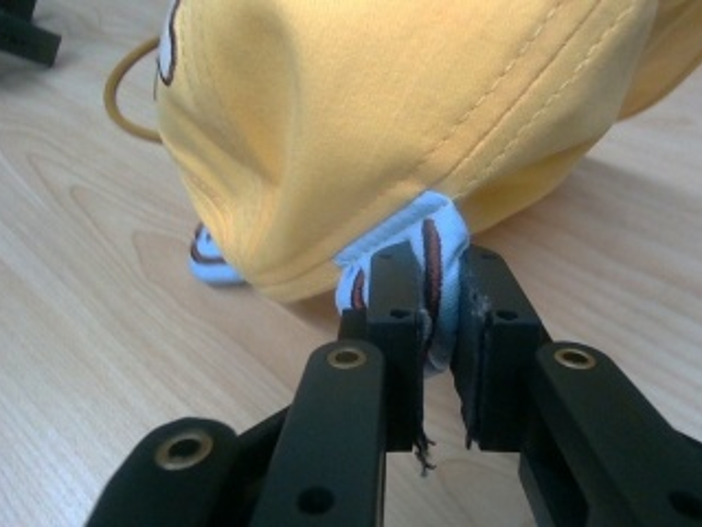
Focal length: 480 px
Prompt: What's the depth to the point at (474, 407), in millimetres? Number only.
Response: 80

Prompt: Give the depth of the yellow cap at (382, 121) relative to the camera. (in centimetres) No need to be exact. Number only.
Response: 9

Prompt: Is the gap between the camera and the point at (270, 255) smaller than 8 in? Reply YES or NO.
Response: YES

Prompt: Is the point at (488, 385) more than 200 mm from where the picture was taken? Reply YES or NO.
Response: NO

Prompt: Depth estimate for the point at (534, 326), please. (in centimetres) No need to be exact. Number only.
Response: 7

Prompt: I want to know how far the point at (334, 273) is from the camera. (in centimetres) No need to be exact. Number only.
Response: 13

